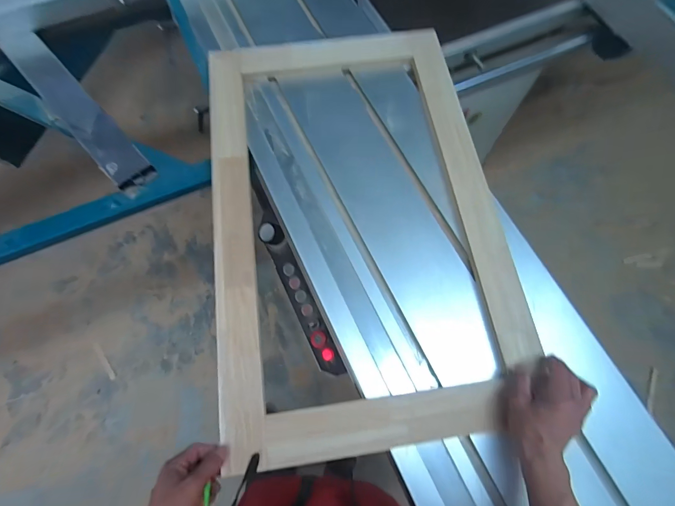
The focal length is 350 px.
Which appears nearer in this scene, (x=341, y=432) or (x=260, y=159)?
(x=341, y=432)

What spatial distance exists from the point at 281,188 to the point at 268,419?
40.5cm

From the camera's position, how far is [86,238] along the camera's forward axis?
1429 millimetres

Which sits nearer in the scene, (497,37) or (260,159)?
(260,159)

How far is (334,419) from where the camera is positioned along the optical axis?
52.4 centimetres

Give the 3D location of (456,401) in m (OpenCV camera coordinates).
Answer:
(0.187, 0.233, 0.553)

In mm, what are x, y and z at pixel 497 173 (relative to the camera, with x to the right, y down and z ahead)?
(811, -403, 1788)

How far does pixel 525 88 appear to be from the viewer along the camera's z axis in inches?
47.42

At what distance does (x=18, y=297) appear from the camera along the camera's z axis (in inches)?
54.47

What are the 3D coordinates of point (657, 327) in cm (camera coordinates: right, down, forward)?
(136.4, 31.9, 150.8)

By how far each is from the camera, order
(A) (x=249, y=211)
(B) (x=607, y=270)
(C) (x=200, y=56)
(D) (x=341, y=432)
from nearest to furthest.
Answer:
(D) (x=341, y=432), (A) (x=249, y=211), (C) (x=200, y=56), (B) (x=607, y=270)

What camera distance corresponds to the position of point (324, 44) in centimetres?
81.7

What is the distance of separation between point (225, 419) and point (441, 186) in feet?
1.794

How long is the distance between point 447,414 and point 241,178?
53.4 cm

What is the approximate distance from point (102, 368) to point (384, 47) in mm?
1472

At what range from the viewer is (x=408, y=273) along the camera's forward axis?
2.147 feet

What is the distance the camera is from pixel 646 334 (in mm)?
1486

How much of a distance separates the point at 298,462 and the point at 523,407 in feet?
1.061

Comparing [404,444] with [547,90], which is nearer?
[404,444]

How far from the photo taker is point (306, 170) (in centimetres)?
70.4

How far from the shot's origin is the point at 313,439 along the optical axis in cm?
51.5

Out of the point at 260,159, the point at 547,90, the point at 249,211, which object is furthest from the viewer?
the point at 547,90

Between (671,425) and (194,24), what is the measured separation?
210.5 centimetres
